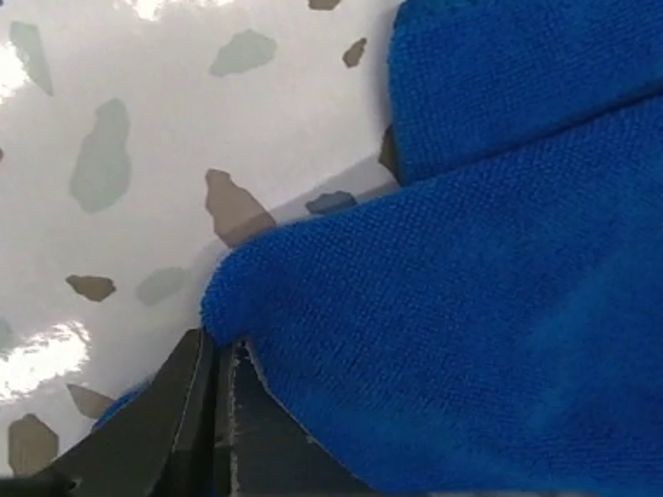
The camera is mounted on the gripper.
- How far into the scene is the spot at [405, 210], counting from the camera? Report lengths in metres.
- about 0.15 metres
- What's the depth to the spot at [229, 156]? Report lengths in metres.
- about 0.14 metres
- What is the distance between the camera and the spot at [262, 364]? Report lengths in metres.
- about 0.15 metres
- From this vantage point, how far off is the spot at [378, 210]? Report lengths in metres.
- about 0.15 metres
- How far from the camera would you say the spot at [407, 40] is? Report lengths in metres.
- about 0.14 metres
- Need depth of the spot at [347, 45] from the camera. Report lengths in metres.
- about 0.14 metres
